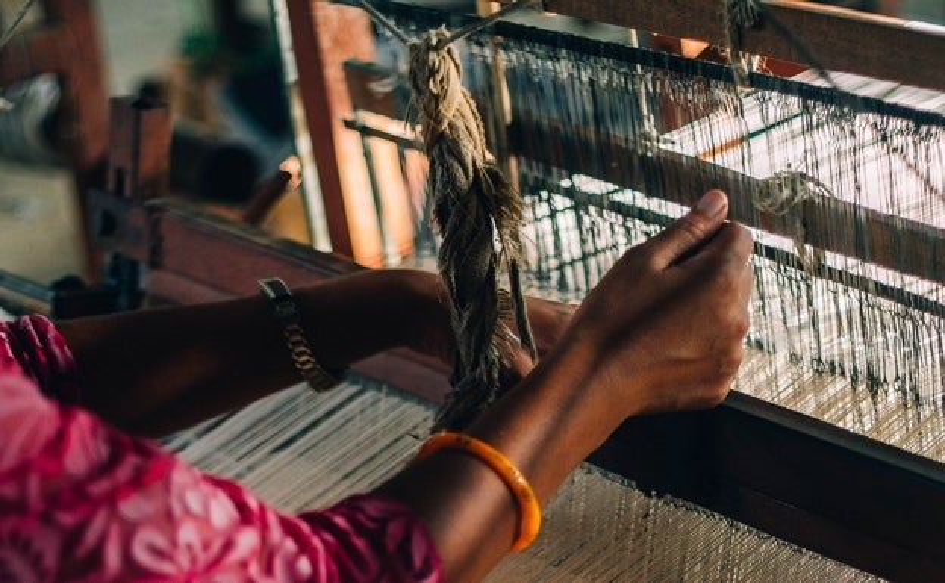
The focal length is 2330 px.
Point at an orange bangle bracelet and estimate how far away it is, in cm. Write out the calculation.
Location: (502, 471)
Endpoints: (441, 432), (539, 524)
Apparent size = sqrt((539 - 441)**2 + (524 - 432)**2) = 134 px
True size ~ 7.5 cm
Distance = focal length * true size / apparent size = 2330 * 7.5 / 134 = 130.4 cm
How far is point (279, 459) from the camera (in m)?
1.834
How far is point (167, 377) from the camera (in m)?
1.546
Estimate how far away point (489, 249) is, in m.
1.421
